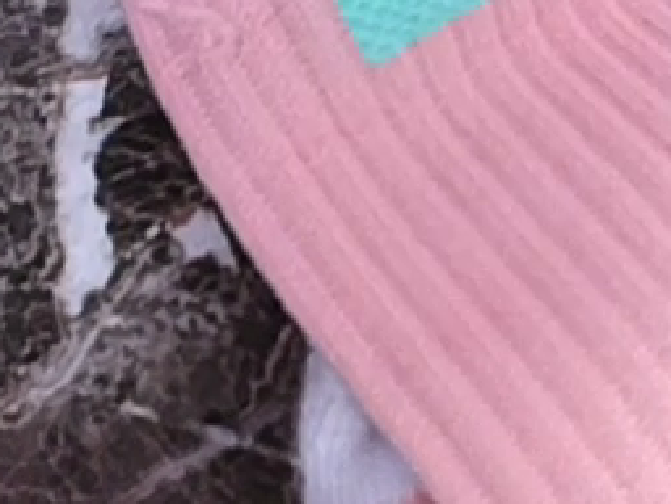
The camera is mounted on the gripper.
I want to know how far point x=77, y=413 is from the camera. A rough figure will do. Use a full sentence. Answer: The distance between the camera and point x=77, y=413 comes out to 9 centimetres.
Is point x=399, y=418 less than 5 centimetres from the camera? Reply YES or NO. Answer: NO.
Find out if point x=412, y=447 is farther than 13 centimetres from the camera
Reply YES or NO. Answer: NO.
Is the camera closer to point x=103, y=237 than to point x=321, y=292? Reply YES or NO. Answer: NO.
